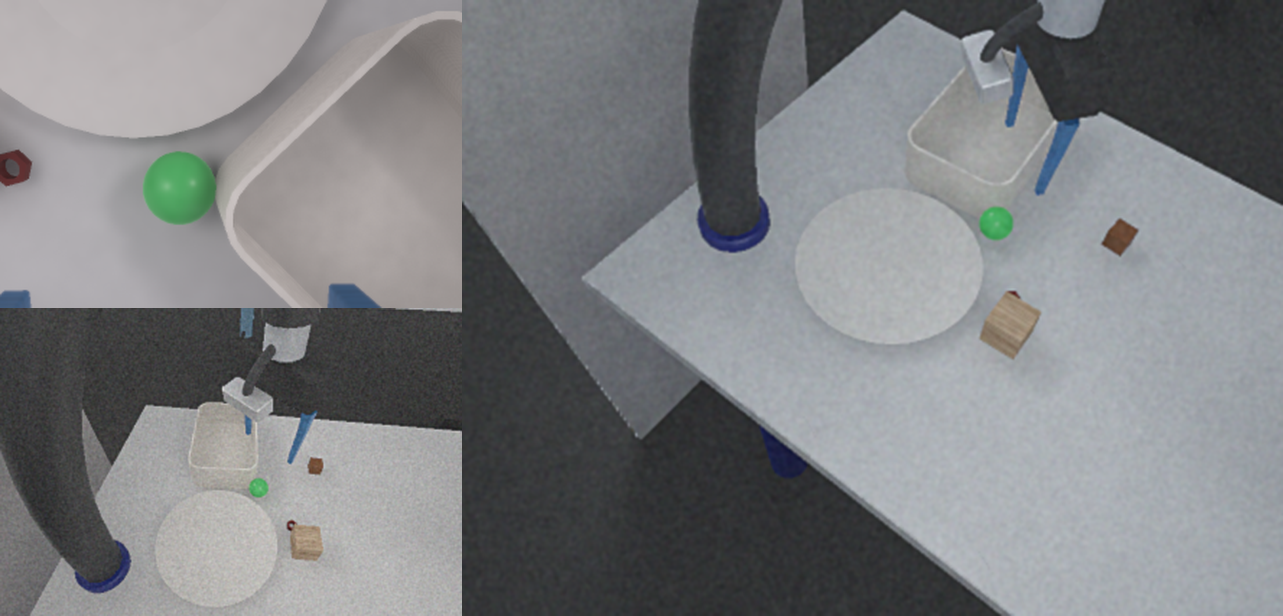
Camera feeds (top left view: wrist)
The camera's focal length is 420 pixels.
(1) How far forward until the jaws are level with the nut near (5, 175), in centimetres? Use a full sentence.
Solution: Projected onto the approach axis, the distance from the fingertips to the nut near (5, 175) comes to 13.3cm.
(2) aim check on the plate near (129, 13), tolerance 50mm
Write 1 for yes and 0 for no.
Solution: 0
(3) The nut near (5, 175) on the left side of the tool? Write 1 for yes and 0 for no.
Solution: 1
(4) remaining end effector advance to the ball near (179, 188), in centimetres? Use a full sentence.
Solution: Only counting the approach direction, the ball near (179, 188) is forward of the fingertip plane by 9.7cm.
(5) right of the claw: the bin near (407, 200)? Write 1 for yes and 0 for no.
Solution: 1
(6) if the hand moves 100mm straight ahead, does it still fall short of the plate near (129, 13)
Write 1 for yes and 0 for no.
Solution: 1
